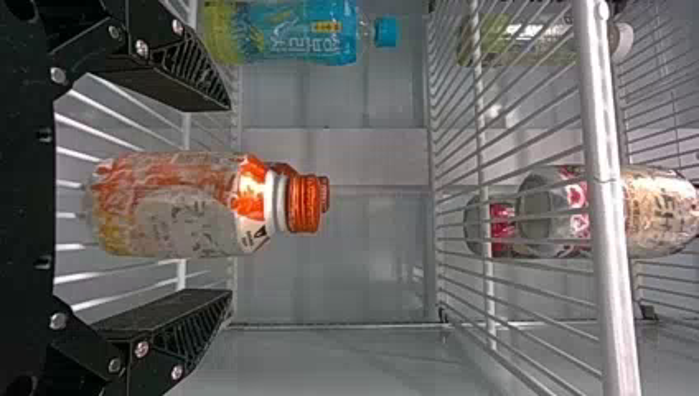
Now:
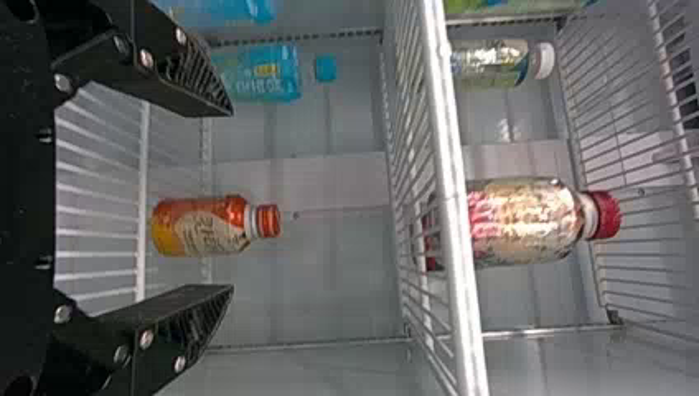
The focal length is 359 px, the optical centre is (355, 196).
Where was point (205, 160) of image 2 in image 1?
[233, 124]
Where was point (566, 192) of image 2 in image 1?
[688, 184]
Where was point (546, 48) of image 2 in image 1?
[625, 29]
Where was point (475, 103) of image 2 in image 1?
[520, 85]
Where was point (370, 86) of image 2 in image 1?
[412, 58]
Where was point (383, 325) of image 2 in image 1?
[413, 309]
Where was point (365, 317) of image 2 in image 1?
[395, 300]
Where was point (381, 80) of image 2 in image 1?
[425, 51]
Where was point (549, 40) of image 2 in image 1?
hidden
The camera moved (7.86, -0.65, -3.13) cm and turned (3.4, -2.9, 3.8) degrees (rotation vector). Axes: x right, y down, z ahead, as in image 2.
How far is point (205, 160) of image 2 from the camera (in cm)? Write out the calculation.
Match in image 1: (233, 124)
Lens distortion: small
With the camera's turn undone = (233, 124) rotated by (-3.4, 2.9, -3.8) degrees = (250, 154)
Shift in x = 250 - 205 = 45 px
Pixels from centre = 250 - 355 = -105 px
Depth = (focal length · move right - pixels from centre · move ahead) / shift = (359 · 7.86 - (-105) · (-3.13)) / 45 = (2821.74 - 328.65) / 45 = 2493.09 / 45 = 55.4 cm
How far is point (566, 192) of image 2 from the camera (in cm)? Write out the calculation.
Match in image 1: (688, 184)
Lens distortion: small
With the camera's turn undone = (688, 184) rotated by (-3.4, 2.9, -3.8) degrees = (722, 181)
Shift in x = 722 - 566 = 156 px
Pixels from centre = 722 - 355 = 367 px
Depth = (focal length · move right - pixels from centre · move ahead) / shift = (359 · 7.86 - 367 · (-3.13)) / 156 = (2821.74 - (-1148.71)) / 156 = 3970.45 / 156 = 25.5 cm
